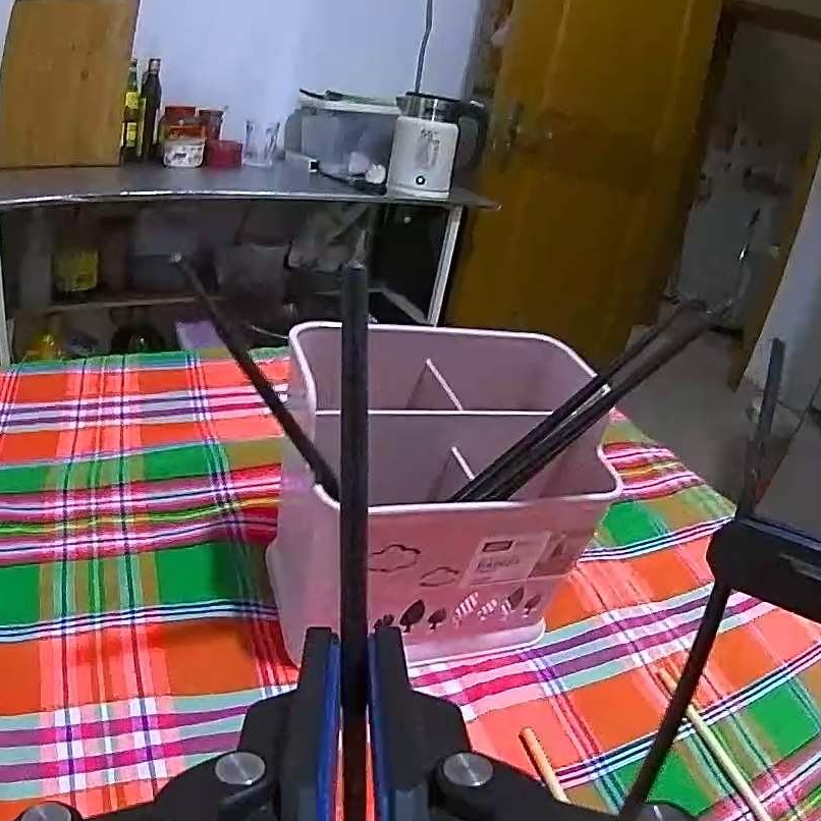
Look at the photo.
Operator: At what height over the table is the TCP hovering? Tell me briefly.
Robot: The fingertips are 147 millimeters off the table.
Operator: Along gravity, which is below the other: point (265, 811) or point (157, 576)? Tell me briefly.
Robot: The one that's lower is point (157, 576).
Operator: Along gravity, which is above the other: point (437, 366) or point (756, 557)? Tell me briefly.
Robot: Of point (437, 366) and point (756, 557), point (756, 557) is higher.
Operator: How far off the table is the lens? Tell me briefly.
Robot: The lens's height over the table is 253 millimeters.
